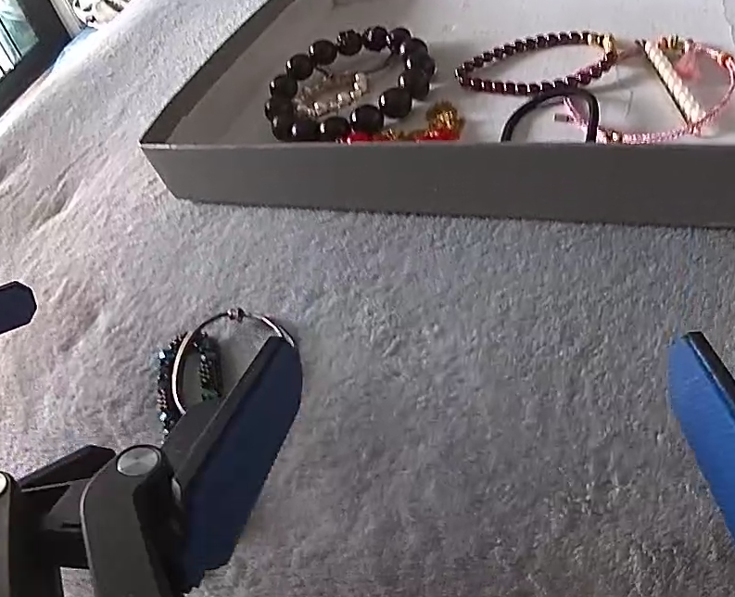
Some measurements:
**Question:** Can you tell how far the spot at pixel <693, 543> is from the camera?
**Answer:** approximately 11.1 centimeters

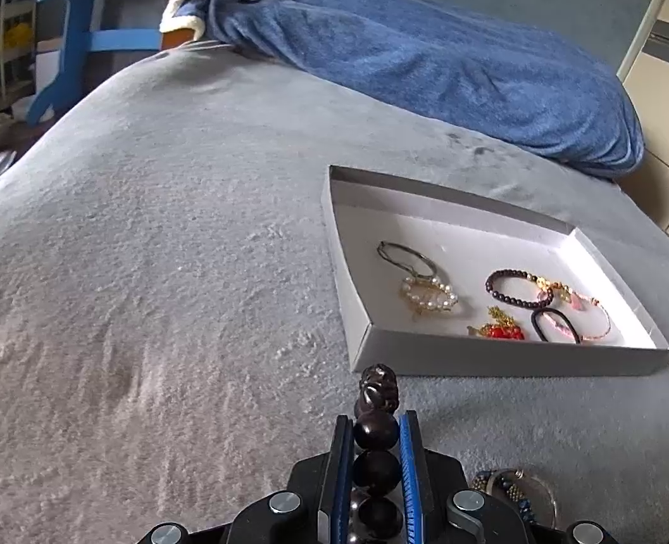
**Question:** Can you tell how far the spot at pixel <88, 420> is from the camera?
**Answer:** approximately 13.9 centimeters

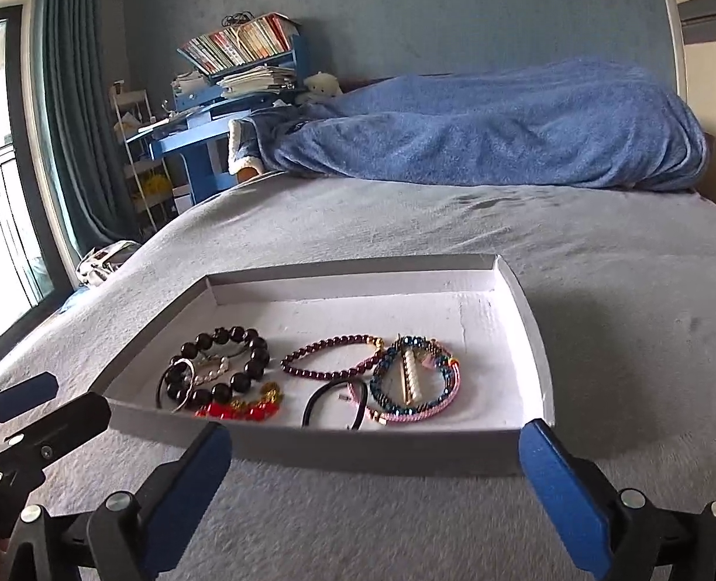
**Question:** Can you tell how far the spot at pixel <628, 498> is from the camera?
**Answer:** approximately 5.5 centimeters

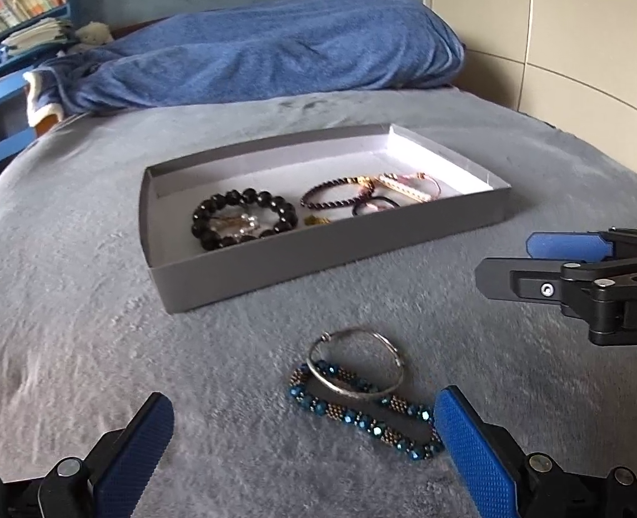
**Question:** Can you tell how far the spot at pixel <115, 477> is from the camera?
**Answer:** approximately 5.9 centimeters

